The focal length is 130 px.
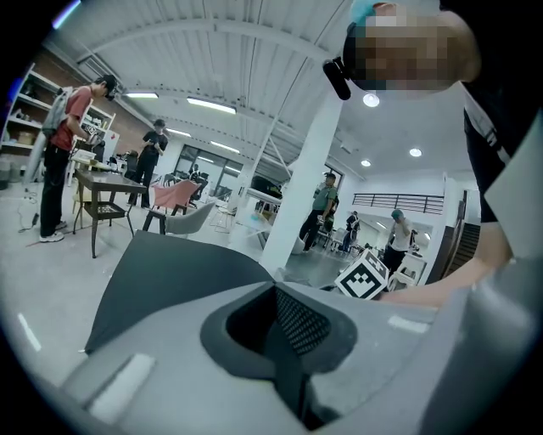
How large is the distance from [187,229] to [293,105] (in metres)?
2.682

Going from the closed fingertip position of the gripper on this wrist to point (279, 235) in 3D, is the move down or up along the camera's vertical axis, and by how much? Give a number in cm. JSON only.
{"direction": "down", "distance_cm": 13.1}

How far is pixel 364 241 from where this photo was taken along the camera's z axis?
6397 mm

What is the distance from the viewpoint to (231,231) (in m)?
1.482

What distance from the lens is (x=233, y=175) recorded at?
16.939 ft

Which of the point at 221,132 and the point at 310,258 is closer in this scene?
the point at 310,258

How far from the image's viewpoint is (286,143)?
167.3cm

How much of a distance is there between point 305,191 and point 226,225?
2.511 meters

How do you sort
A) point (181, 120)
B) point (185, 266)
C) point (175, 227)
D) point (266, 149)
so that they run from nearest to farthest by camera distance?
point (185, 266)
point (175, 227)
point (266, 149)
point (181, 120)

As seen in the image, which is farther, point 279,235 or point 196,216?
point 279,235

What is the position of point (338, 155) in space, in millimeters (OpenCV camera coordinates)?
(3559, -3491, 6200)

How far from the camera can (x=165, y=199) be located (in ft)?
5.842

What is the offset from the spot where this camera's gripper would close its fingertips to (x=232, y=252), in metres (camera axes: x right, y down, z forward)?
(-0.138, 0.055, 0.284)

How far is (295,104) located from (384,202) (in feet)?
20.552

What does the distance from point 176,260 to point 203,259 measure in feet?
0.221

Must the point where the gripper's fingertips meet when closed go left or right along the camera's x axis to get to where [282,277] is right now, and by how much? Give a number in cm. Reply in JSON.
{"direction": "right", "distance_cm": 8.7}

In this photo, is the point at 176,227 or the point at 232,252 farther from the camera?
the point at 176,227

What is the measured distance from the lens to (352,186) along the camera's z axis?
6878 mm

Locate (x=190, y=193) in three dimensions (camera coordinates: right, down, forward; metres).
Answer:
(-1.481, -0.464, 2.033)

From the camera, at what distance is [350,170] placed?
6.638 meters

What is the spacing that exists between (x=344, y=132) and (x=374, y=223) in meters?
5.286

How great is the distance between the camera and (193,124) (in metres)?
3.707

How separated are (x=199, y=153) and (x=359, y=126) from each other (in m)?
6.504

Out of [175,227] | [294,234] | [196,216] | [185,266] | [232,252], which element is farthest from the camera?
[294,234]

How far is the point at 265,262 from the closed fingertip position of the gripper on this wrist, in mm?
1416

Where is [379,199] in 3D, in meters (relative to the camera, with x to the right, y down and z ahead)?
(5.508, -1.039, 5.492)

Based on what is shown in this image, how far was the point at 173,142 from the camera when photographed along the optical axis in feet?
13.989
